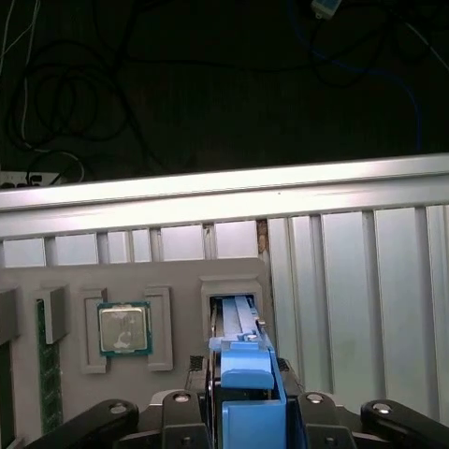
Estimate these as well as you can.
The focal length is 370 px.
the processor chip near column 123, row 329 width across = 36 millimetres
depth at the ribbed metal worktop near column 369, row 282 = 278 millimetres
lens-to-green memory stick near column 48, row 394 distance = 251 millimetres
